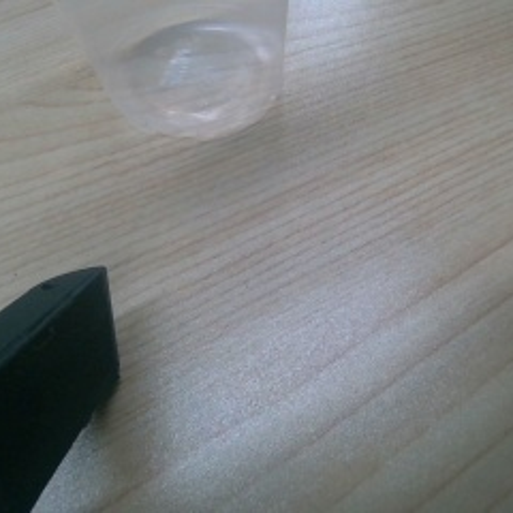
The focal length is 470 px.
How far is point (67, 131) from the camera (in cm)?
12.7
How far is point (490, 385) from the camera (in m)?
0.099
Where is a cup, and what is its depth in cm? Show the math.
Location: (184, 54)
Opposite edges: (97, 69), (281, 69)
Size in pixels = 281 - 97 = 184 px
Physical size ≈ 5.5 cm
Depth = focal length * physical size / size in pixels = 470 * 5.5 / 184 = 14.0 cm
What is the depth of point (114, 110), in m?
0.130
